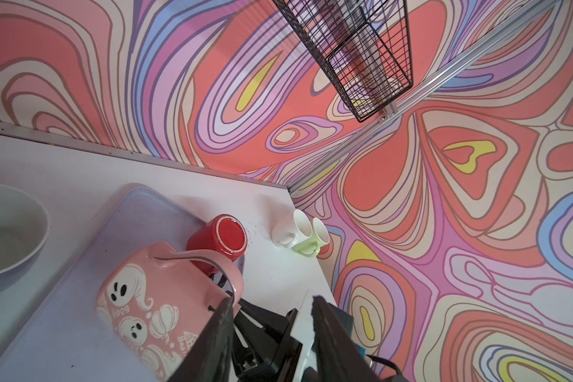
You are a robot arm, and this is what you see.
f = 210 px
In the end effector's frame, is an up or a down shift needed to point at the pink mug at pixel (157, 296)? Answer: It's down in the gripper's frame.
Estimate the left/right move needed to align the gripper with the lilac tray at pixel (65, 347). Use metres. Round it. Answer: Roughly 0.23 m to the left.
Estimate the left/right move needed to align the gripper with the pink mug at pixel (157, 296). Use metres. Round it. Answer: Roughly 0.10 m to the left.
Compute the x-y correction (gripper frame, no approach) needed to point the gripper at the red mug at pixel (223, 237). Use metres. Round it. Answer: The gripper should go 0.09 m to the left and 0.16 m down.
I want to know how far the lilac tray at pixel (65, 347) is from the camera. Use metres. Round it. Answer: The depth is 0.24 m.
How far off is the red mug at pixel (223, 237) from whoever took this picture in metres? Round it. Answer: 0.38 m, roughly.
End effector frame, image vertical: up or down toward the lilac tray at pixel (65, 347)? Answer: Shift down.
